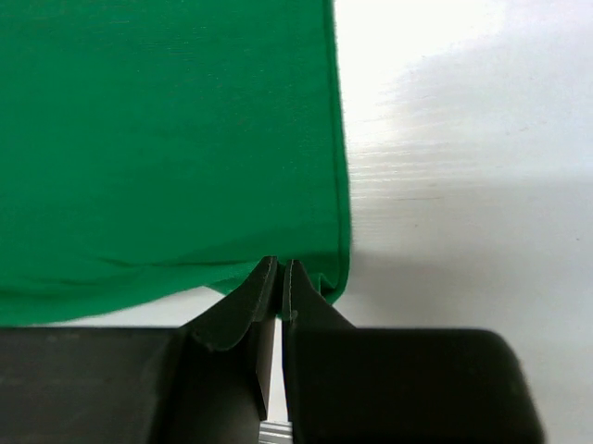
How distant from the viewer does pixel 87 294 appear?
25.4 cm

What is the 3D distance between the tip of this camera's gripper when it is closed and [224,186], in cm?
7.7

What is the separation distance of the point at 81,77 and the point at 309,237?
6.41 inches

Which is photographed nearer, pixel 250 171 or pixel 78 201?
pixel 250 171

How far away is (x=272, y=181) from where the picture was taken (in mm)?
199

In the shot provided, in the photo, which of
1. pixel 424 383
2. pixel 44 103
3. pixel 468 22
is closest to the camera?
pixel 424 383

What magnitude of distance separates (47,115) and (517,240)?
276 millimetres

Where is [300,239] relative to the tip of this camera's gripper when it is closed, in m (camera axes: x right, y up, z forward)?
(0.008, 0.010, 0.054)

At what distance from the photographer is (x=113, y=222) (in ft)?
0.75

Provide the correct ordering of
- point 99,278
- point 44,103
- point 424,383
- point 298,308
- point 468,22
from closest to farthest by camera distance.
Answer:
1. point 424,383
2. point 298,308
3. point 468,22
4. point 44,103
5. point 99,278

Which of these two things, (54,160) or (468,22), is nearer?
(468,22)

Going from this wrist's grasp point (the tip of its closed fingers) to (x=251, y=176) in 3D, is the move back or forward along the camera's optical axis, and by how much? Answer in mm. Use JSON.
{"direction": "forward", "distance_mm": 52}

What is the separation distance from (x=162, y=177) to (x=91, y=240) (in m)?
0.07

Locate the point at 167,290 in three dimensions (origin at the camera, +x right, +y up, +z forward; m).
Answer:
(-0.084, -0.041, 0.236)

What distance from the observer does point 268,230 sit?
206 millimetres

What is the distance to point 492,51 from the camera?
159 mm

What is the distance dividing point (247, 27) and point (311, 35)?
0.107ft

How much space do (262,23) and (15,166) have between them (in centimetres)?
18.5

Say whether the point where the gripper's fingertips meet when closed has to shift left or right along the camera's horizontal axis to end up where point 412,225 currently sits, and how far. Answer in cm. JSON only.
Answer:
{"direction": "right", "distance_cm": 6.8}

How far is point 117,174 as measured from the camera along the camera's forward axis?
0.22 metres

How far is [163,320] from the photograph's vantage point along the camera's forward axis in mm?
262

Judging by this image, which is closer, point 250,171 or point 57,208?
point 250,171

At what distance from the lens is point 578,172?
163 millimetres

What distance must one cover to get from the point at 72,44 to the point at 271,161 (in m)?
0.14

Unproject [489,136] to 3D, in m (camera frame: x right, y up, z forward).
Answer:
(0.091, 0.043, 0.169)

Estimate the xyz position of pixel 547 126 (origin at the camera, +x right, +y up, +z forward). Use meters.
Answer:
(0.113, 0.046, 0.162)

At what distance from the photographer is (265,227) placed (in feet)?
0.68
